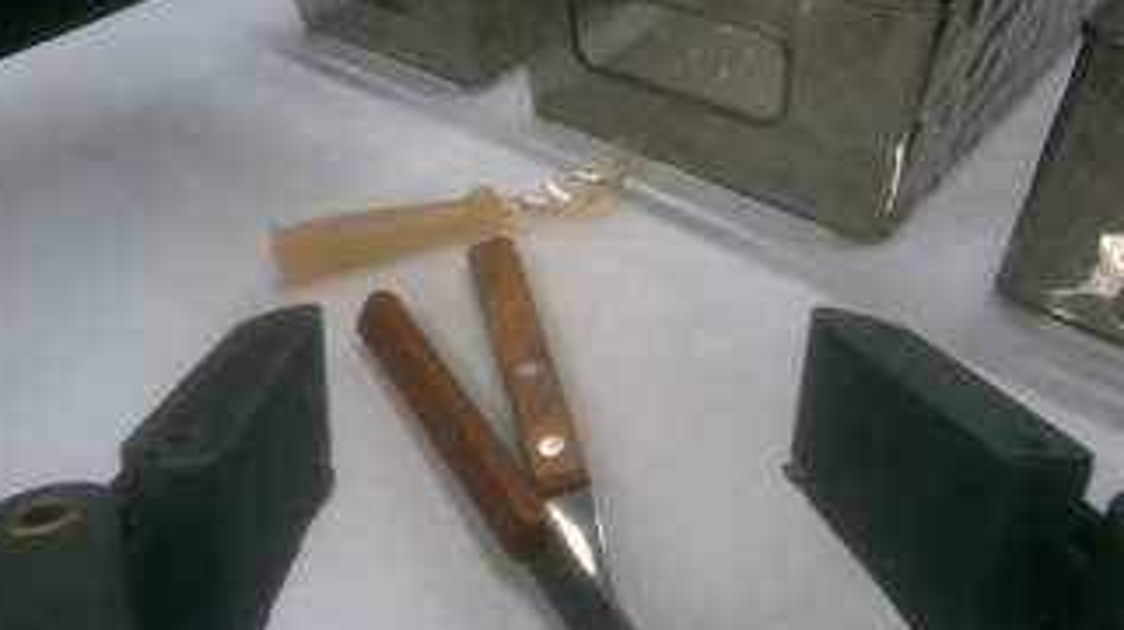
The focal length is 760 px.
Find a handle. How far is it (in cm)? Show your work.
Location: (327, 246)
Endpoints: (275, 258), (499, 202)
Apparent span = √((499 − 275)² + (258 − 202)²) = 231 px
Real span ≈ 8.0 cm
Distance = focal length × real span ÷ apparent span = 760 × 8.0 ÷ 231 = 26.3 cm
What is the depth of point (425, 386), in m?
0.203
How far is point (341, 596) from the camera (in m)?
0.179
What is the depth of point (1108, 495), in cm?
16.5
